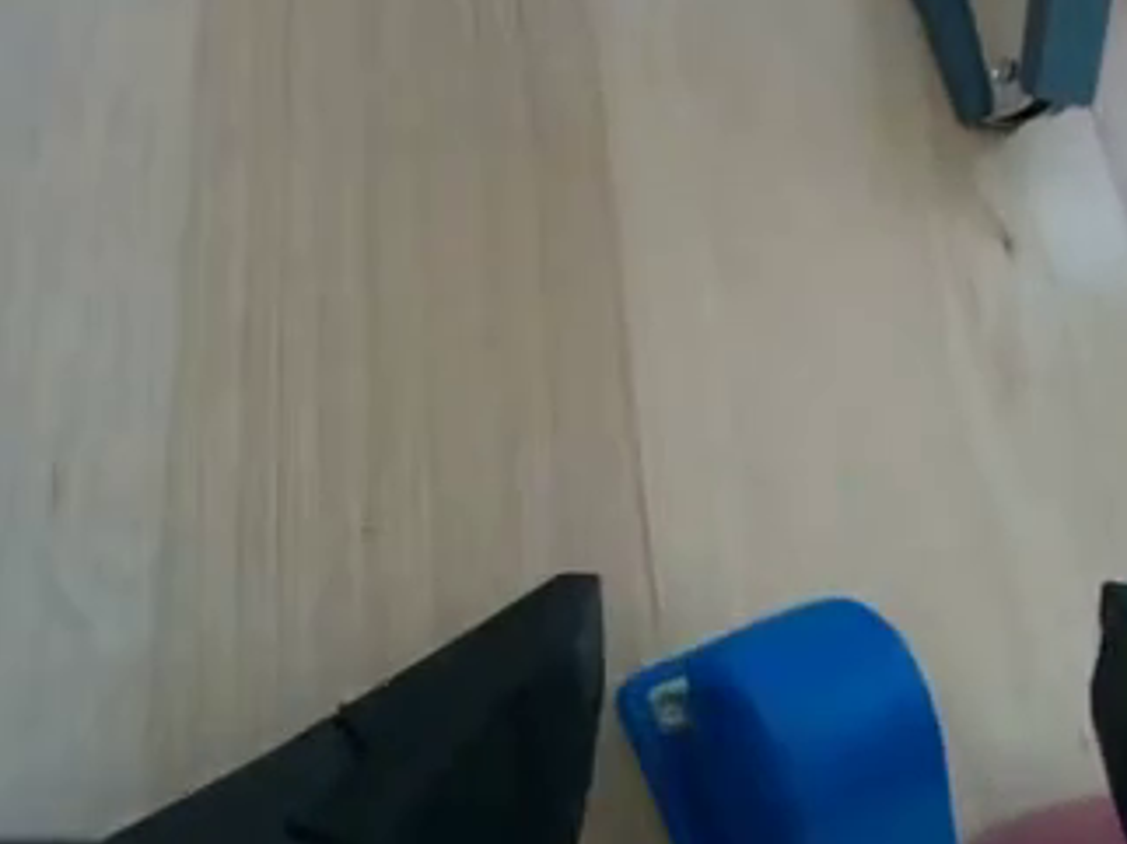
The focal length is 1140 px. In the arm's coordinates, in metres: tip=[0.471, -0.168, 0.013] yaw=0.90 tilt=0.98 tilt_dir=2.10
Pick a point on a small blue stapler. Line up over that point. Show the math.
Small blue stapler: pixel (810, 789)
Where the gripper would land: (773, 669)
Error right in the image: about -0.011 m (measured parallel to the ground, though from here the point appears right of the landing spot)
Error up in the image: about -0.019 m
Image right, in the arm's axes = (cos(yaw), sin(yaw)) = (cos(0.90), sin(0.90)) = (0.622, 0.783)
Image up, in the arm's axes = (-sin(yaw), cos(yaw)) = (-0.783, 0.622)
Move = error right * image right + error up * image up = -0.011 * (0.622, 0.783) + (-0.019) * (-0.783, 0.622) = (0.008, -0.020) m
New position = tip + move = (0.471, -0.168) + (0.008, -0.020) = (0.479, -0.188) m
Length of the move = sqrt(0.008^2 + (-0.020)^2) = 0.022 m
Already lined up (within 0.02 m)? 0.022 >= 0.02, so no
